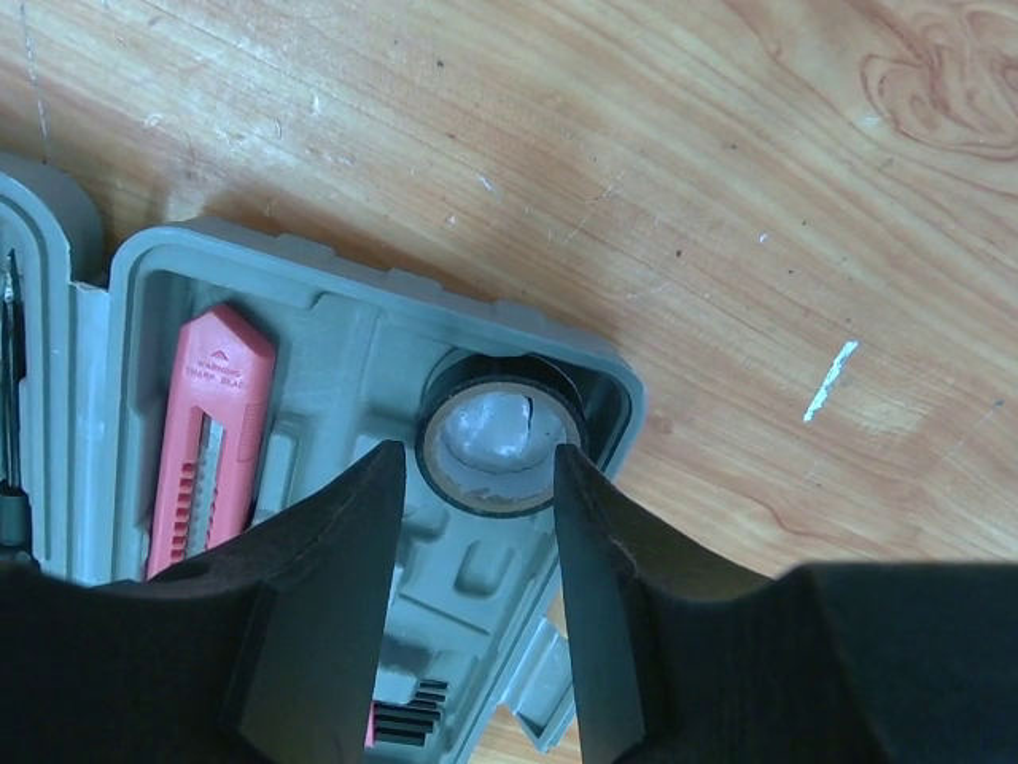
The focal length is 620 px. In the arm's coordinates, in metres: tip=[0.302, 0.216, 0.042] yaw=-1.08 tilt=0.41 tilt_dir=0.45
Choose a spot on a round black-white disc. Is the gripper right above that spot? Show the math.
Round black-white disc: pixel (497, 435)
Where the gripper would land: (478, 436)
Offset right in the picture ≈ 0.005 m
Offset up in the picture ≈ 0.001 m
Picture right, in the arm's axes = (cos(yaw), sin(yaw)) = (cos(-1.08), sin(-1.08)) = (0.471, -0.882)
Picture up, in the arm's axes = (-sin(yaw), cos(yaw)) = (0.882, 0.471)
Move = offset right × picture right + offset up × picture up = 0.005 × (0.471, -0.882) + 0.001 × (0.882, 0.471) = (0.003, -0.004) m
New position = tip + move = (0.302, 0.216) + (0.003, -0.004) = (0.305, 0.212) m
Distance to move = √(0.003² + (-0.004)²) = 0.005 m
Lined up (within 0.02 m)? 0.005 < 0.02, so yes
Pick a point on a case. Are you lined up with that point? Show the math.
Case: pixel (336, 271)
Where the gripper would land: (478, 436)
Offset right in the picture ≈ -0.030 m
Offset up in the picture ≈ 0.046 m
Picture right, in the arm's axes = (cos(yaw), sin(yaw)) = (cos(-1.08), sin(-1.08)) = (0.471, -0.882)
Picture up, in the arm's axes = (-sin(yaw), cos(yaw)) = (0.882, 0.471)
Move = offset right × picture right + offset up × picture up = -0.030 × (0.471, -0.882) + 0.046 × (0.882, 0.471) = (0.026, 0.048) m
New position = tip + move = (0.302, 0.216) + (0.026, 0.048) = (0.328, 0.264) m
Distance to move = √(0.026² + 0.048²) = 0.055 m
Lined up (within 0.02 m)? 0.055 ≥ 0.02, so no
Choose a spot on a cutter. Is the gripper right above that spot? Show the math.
Cutter: pixel (209, 432)
Where the gripper would land: (478, 436)
Offset right in the picture ≈ -0.070 m
Offset up in the picture ≈ 0.001 m
Picture right, in the arm's axes = (cos(yaw), sin(yaw)) = (cos(-1.08), sin(-1.08)) = (0.471, -0.882)
Picture up, in the arm's axes = (-sin(yaw), cos(yaw)) = (0.882, 0.471)
Move = offset right × picture right + offset up × picture up = -0.070 × (0.471, -0.882) + 0.001 × (0.882, 0.471) = (-0.032, 0.062) m
New position = tip + move = (0.302, 0.216) + (-0.032, 0.062) = (0.270, 0.278) m
Distance to move = √((-0.032)² + 0.062²) = 0.070 m
Lined up (within 0.02 m)? 0.070 ≥ 0.02, so no
